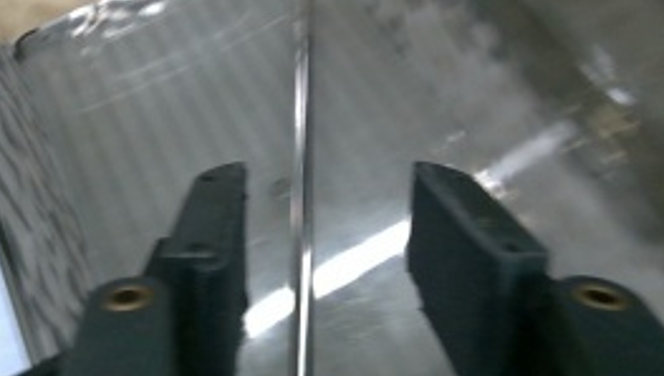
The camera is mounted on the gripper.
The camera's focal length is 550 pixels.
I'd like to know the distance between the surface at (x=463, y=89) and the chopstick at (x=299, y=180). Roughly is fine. About 8 cm
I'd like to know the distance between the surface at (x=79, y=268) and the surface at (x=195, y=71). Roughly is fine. About 10 cm
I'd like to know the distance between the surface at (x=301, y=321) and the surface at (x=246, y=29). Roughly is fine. About 13 cm
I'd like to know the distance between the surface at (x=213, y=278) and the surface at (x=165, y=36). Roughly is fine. About 20 cm
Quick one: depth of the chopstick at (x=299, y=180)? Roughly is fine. About 21 cm
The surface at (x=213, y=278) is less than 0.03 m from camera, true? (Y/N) N
